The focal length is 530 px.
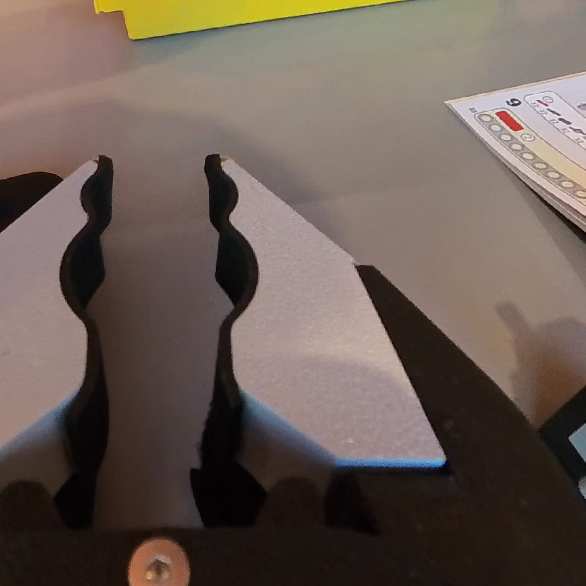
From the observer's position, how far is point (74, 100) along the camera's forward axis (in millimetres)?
288

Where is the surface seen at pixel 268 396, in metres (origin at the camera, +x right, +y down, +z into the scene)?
(-0.004, 0.013, 0.076)

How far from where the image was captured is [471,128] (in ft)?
0.963

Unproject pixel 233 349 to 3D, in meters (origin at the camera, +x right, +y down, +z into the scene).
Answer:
(-0.010, 0.008, 0.081)

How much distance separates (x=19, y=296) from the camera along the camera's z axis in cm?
8.1

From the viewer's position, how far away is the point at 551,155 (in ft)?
0.928

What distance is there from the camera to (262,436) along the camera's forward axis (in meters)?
0.074

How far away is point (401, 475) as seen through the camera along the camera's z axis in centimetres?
7.2

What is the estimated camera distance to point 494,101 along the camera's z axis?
0.308 m

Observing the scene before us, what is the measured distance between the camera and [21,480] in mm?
65

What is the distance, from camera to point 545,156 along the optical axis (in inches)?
11.08

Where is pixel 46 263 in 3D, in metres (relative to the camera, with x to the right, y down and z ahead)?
(-0.044, -0.005, 0.087)
